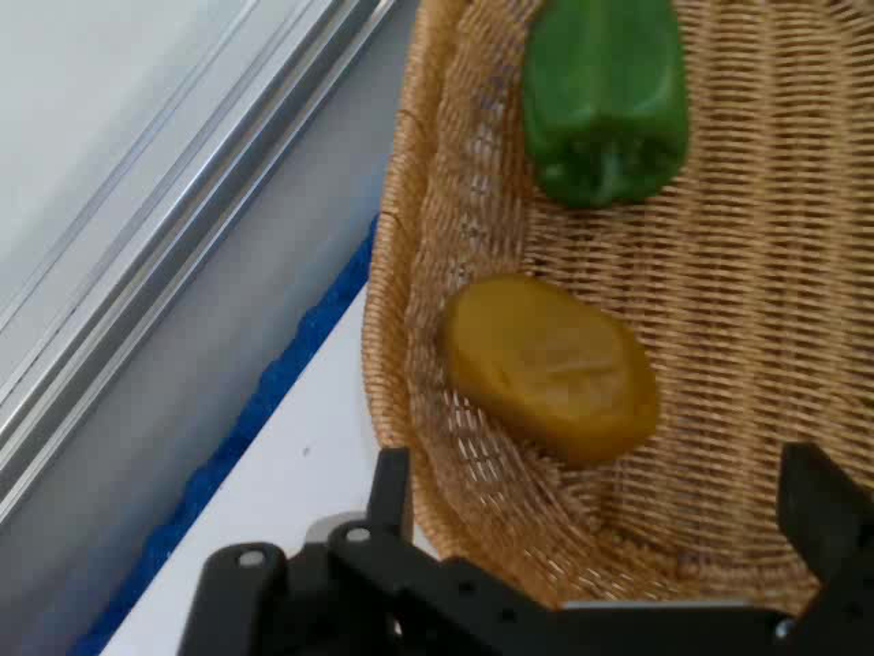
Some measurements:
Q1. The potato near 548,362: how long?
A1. 8.8 centimetres.

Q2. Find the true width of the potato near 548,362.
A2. 5.8 centimetres.

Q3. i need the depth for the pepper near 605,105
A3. 30.9 centimetres.

